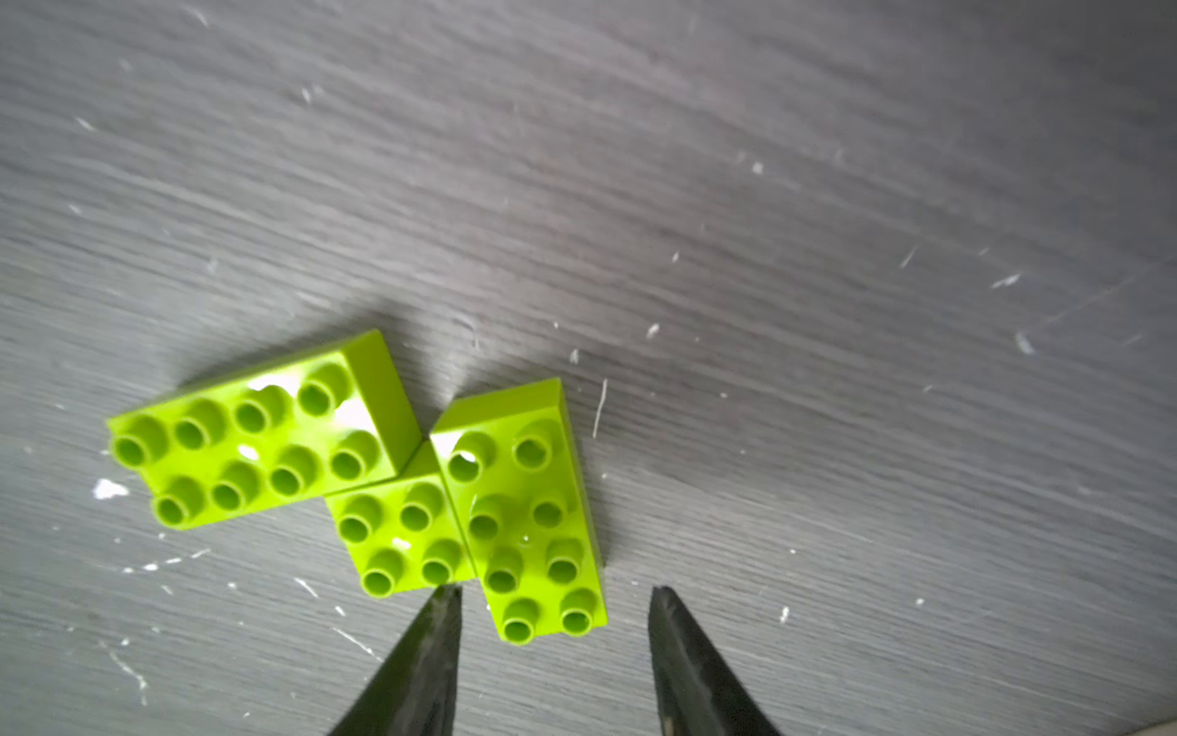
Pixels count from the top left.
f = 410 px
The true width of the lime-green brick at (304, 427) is 3 centimeters.
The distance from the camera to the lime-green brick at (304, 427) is 10 centimeters.
